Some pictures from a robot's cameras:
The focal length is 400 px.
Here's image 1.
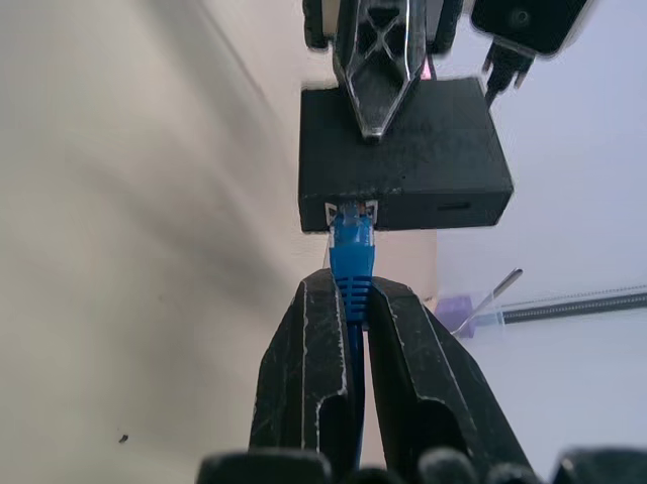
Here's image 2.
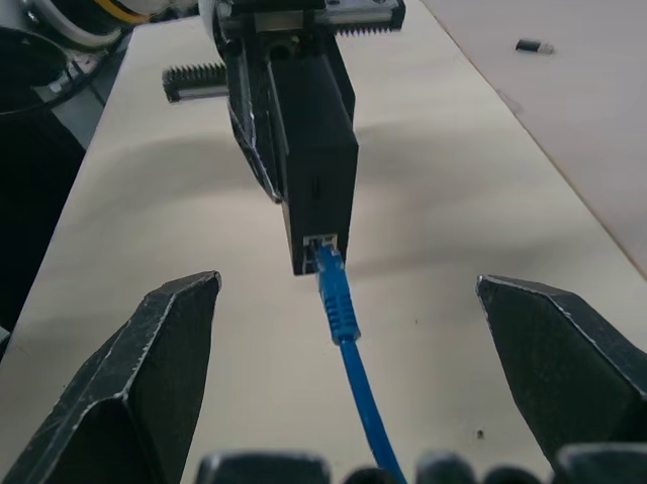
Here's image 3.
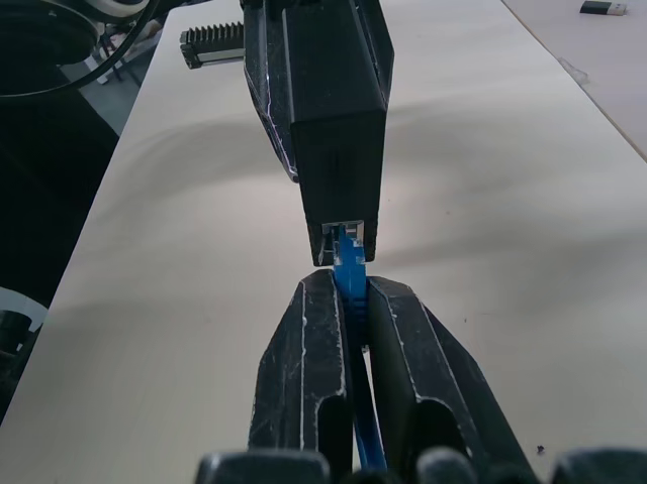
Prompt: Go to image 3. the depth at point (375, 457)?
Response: around 76 millimetres

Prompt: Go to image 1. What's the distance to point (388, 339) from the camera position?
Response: around 71 millimetres

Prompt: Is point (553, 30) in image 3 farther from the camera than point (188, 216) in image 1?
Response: yes

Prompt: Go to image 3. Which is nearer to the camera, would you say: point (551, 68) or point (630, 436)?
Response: point (630, 436)

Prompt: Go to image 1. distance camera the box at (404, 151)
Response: around 113 millimetres

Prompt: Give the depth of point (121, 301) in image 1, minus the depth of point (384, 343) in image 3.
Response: 107 millimetres

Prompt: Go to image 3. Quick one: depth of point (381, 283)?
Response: around 88 millimetres

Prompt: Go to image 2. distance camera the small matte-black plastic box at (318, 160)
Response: around 108 millimetres

